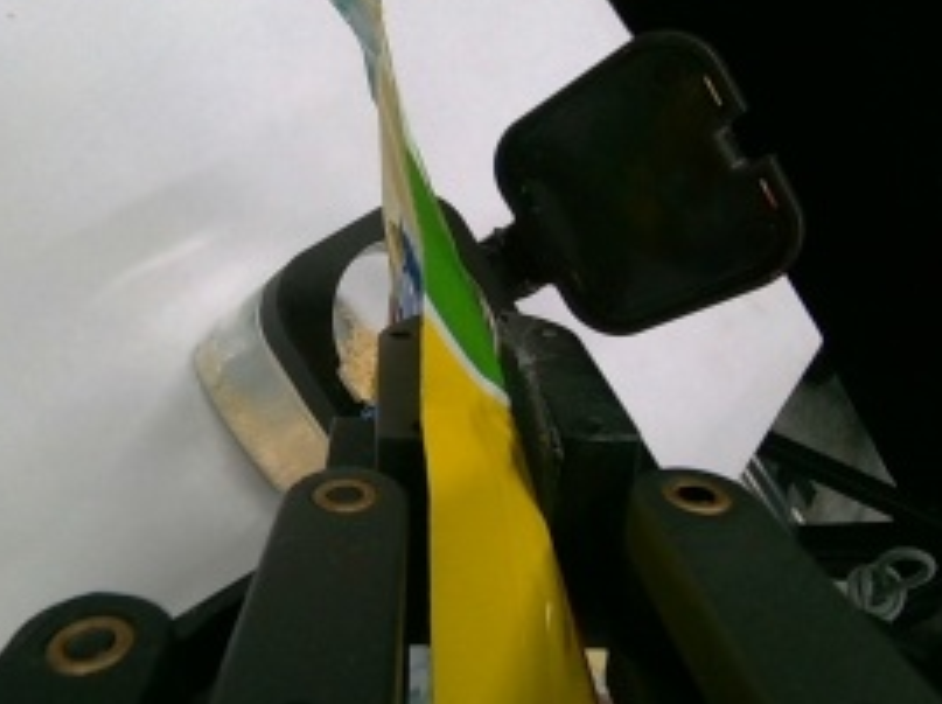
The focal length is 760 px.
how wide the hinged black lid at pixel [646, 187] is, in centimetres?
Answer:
7.2 cm
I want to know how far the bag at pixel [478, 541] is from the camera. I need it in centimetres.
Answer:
8.0 cm
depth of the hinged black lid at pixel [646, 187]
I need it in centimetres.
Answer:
20.8 cm
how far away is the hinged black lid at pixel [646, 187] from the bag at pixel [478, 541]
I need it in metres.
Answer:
0.157 m
